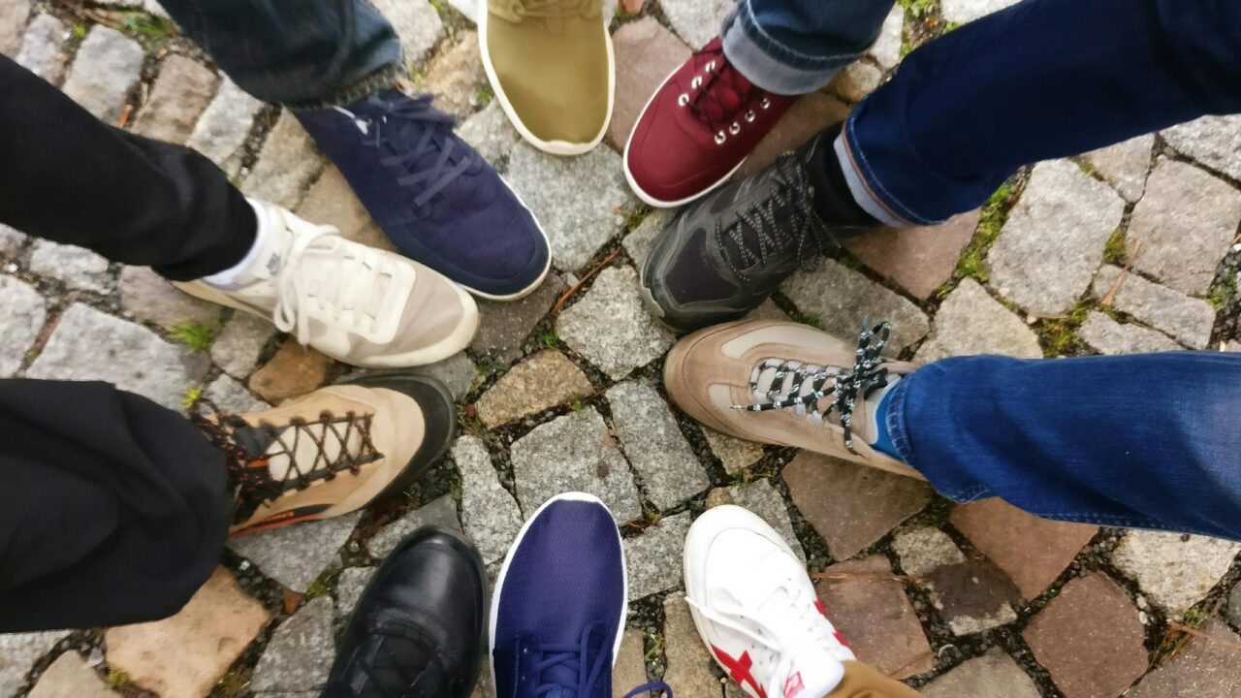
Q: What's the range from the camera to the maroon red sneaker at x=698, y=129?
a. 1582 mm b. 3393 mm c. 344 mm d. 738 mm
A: d.
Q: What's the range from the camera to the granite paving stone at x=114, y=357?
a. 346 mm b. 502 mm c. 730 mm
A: c.
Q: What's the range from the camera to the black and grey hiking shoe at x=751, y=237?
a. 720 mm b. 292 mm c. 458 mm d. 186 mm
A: a.
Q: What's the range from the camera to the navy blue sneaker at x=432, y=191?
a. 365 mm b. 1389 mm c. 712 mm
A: c.
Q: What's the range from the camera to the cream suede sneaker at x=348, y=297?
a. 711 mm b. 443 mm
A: a.
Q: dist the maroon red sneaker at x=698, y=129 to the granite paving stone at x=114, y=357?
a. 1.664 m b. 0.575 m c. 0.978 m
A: b.
